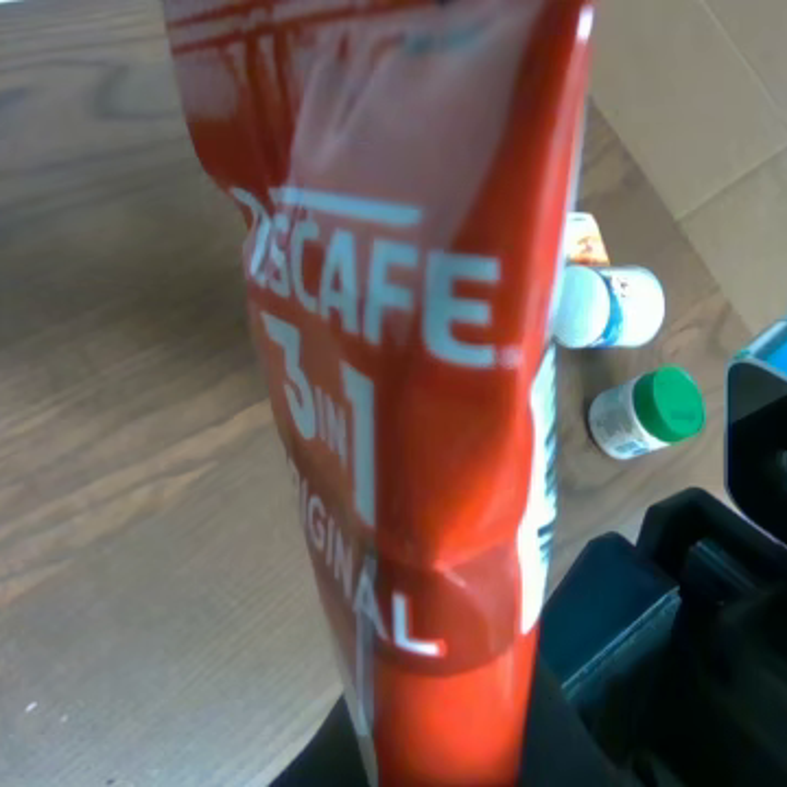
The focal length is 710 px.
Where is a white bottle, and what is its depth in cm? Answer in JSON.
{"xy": [611, 296], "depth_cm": 63.4}
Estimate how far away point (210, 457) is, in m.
0.47
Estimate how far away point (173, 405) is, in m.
0.47
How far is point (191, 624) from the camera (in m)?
0.43
